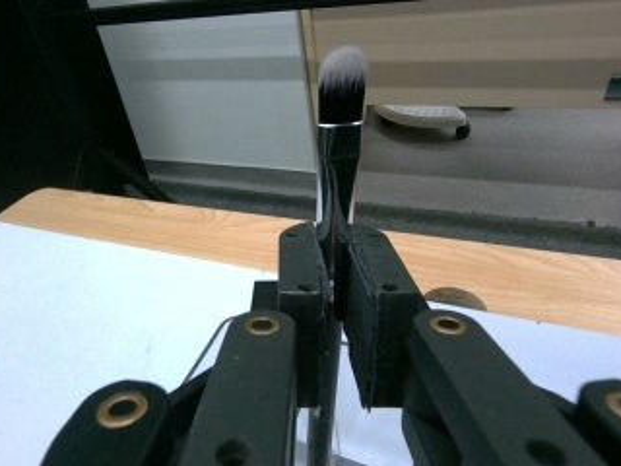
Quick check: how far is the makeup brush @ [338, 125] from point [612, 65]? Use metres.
1.286 meters.
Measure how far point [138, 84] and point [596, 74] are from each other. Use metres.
1.444 meters.
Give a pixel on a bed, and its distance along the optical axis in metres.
There isn't a bed in this view.
